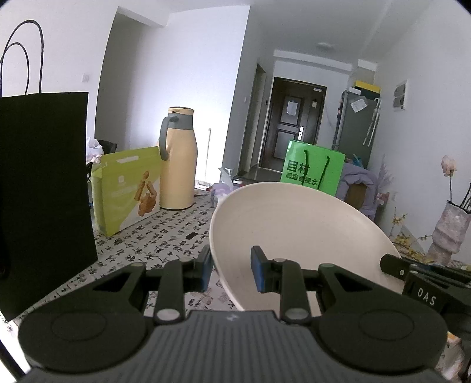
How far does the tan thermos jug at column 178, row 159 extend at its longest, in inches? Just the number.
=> 12.8
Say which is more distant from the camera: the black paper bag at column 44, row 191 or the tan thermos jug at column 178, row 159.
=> tan thermos jug
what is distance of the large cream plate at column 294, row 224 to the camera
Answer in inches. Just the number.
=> 8.9
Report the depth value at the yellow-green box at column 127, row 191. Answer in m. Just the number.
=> 0.511
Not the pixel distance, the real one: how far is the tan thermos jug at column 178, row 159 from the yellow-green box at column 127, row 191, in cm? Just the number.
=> 19.7
